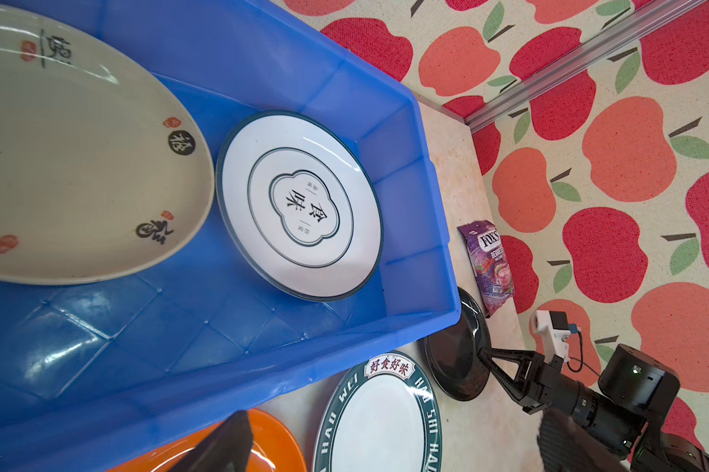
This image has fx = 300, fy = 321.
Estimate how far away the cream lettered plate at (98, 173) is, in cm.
17.9
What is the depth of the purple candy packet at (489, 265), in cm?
55.2
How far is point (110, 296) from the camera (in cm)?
18.2
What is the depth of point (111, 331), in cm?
18.0
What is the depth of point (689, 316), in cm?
54.1
